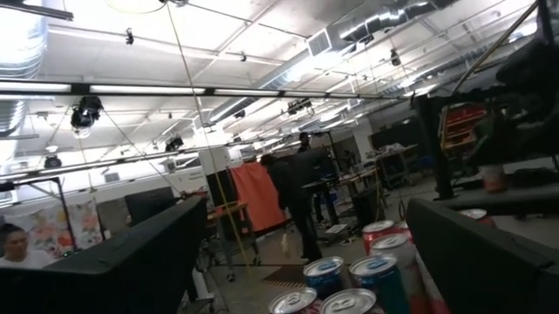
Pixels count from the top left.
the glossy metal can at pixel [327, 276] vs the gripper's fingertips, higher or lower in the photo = lower
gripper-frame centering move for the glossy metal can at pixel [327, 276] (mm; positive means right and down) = (41, 182)
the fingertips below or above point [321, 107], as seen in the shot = below
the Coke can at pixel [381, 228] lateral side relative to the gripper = right
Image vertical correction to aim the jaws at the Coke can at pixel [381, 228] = down
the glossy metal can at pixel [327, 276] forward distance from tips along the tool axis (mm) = 164
